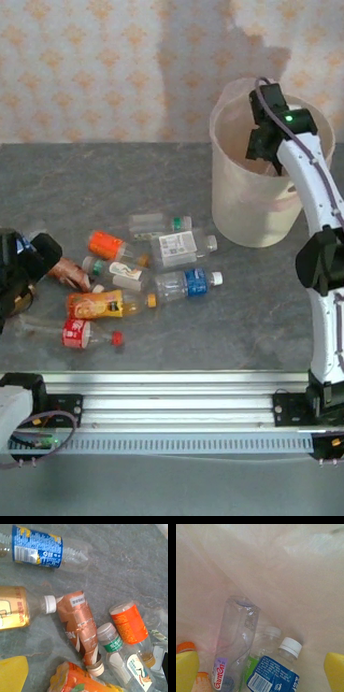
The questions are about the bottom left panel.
### What's the camera's distance to the copper-labelled bottle at (79, 625)?
(a) 0.231 m
(b) 0.550 m
(c) 0.150 m
(d) 0.357 m
a

### Tell me which of the orange-labelled bottle at (128, 623) and the grey table at (133, 566) sits nearer to the lens.
(a) the grey table
(b) the orange-labelled bottle
b

### I'm trying to tell which is farther from the camera, point (3, 534) or point (42, 575).
(a) point (42, 575)
(b) point (3, 534)
a

